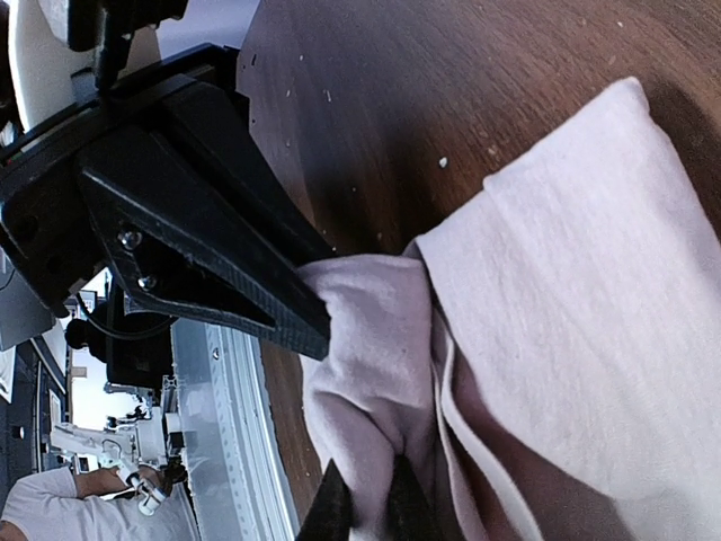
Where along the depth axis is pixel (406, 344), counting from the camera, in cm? Around 9.3 cm.
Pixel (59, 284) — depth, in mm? Around 94 mm.
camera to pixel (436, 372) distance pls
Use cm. Around 9.3 cm.
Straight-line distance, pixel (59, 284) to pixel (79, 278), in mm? Around 8 mm.
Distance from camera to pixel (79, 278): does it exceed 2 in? Yes.
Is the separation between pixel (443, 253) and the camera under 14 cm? Yes.
